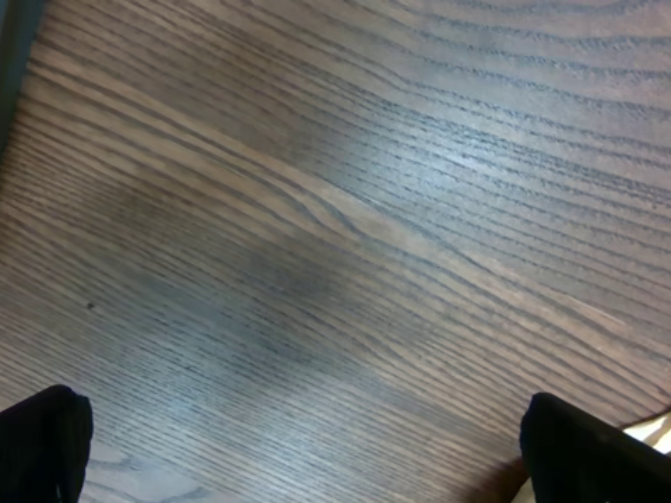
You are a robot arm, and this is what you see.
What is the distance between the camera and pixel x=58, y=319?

0.202 meters

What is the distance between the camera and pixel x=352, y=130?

0.191 meters

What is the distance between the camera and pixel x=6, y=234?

0.193 meters

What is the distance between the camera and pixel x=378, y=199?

0.197 meters

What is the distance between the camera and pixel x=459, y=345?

0.212 meters

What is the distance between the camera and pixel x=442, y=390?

0.216 meters

